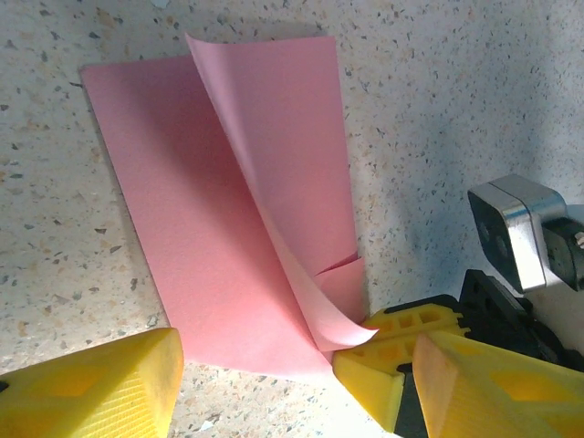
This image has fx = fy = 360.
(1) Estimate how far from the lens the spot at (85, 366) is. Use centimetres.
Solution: 7.1
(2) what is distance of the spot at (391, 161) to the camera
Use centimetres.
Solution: 18.4
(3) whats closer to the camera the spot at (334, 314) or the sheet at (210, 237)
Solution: sheet at (210, 237)
